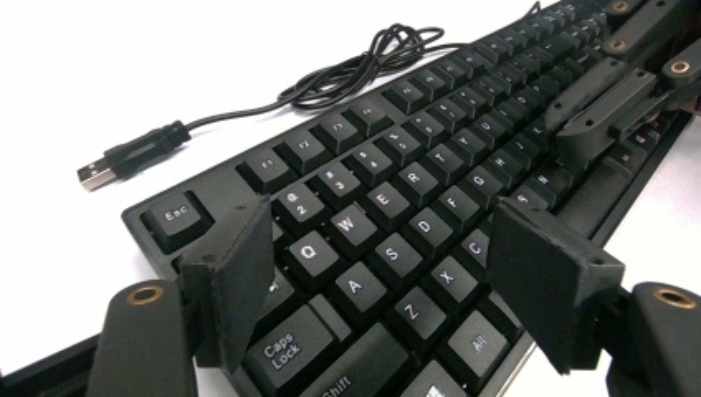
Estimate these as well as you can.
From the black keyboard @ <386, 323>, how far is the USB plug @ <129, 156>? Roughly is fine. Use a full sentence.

Taking depth into account, the black keyboard @ <386, 323> and the USB plug @ <129, 156> are 12 cm apart.

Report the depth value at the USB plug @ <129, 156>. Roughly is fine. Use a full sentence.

From where the picture was taken, the USB plug @ <129, 156> is about 15 cm away.

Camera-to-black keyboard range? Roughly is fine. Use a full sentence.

Seen from the camera, the black keyboard lies at a depth of 12 cm.

